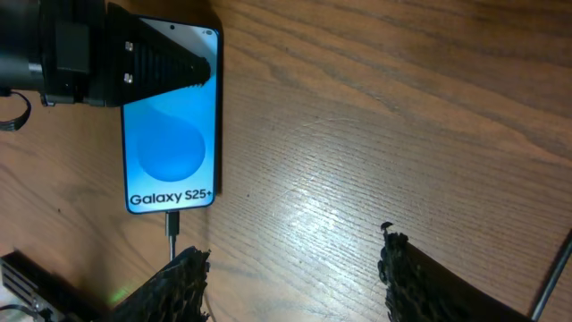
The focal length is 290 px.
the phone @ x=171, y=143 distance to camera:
0.241 meters.
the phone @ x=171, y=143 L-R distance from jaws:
Left 0.094 meters.
